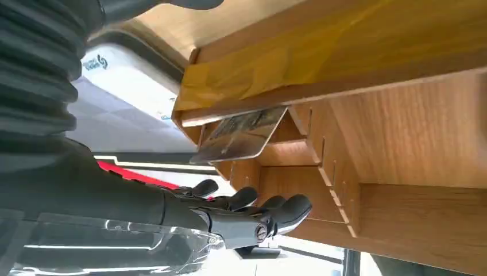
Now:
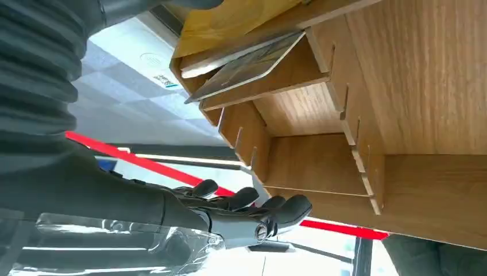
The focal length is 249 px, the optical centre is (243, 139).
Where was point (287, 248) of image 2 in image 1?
[278, 253]
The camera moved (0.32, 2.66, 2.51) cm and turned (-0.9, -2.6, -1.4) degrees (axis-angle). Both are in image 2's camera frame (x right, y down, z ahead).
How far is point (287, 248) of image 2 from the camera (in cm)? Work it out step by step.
Same point in image 1: (278, 253)
Lens distortion: small
Without the rotation = (278, 253) rotated by (0.9, 2.6, 1.4) degrees = (287, 250)
Parallax in y = 250 - 248 = 2 px, too small to triangulate
Depth by eye ~ 129.2 cm
